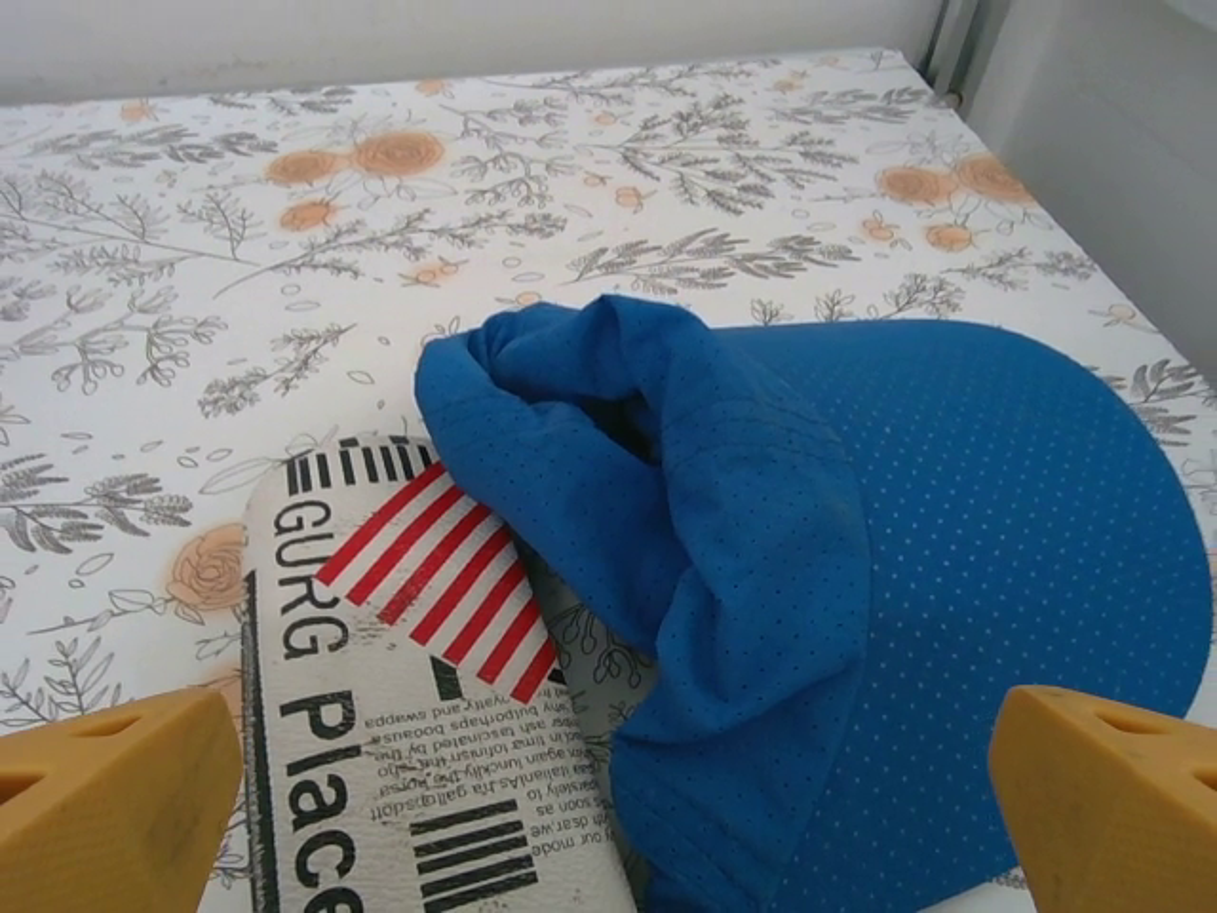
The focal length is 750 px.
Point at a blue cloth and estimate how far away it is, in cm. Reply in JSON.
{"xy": [860, 531], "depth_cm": 14.7}
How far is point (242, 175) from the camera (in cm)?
31.7
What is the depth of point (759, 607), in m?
0.135
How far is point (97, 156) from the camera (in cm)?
32.7
